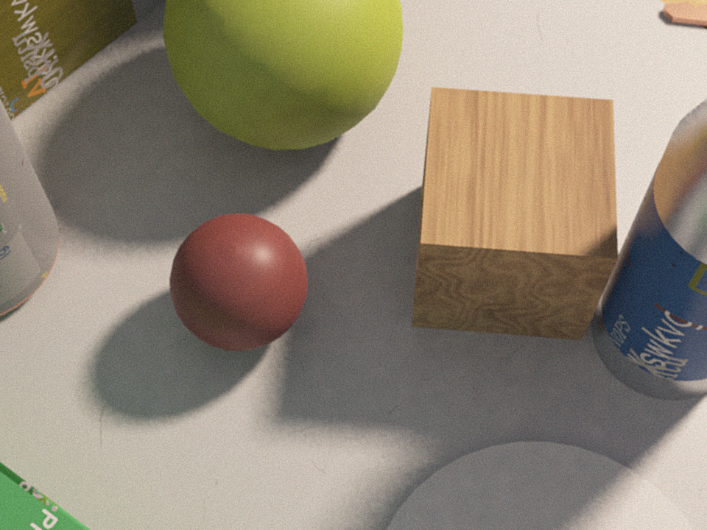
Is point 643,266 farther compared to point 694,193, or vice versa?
point 643,266

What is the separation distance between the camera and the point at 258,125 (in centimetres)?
32.1

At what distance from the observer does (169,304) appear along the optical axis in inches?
13.05

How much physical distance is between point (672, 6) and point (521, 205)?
0.141m

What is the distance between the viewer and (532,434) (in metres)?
0.311

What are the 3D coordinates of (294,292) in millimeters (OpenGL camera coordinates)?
(-16, -8, -302)

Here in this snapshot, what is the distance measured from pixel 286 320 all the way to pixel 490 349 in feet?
0.210

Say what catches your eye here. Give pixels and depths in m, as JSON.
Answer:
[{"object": "block", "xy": [515, 213], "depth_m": 0.287}]

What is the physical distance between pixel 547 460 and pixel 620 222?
3.39 inches

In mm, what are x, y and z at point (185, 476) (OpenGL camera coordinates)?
(-48, -60, -305)

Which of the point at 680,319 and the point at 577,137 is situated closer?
the point at 680,319

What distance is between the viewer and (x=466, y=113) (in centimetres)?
30.2

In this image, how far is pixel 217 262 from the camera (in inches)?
11.56

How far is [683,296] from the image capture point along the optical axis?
26.5cm

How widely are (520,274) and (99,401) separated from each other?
0.128 m

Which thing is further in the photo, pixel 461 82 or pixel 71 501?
pixel 461 82

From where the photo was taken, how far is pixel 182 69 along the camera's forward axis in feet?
1.055

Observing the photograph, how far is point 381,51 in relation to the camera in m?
0.320
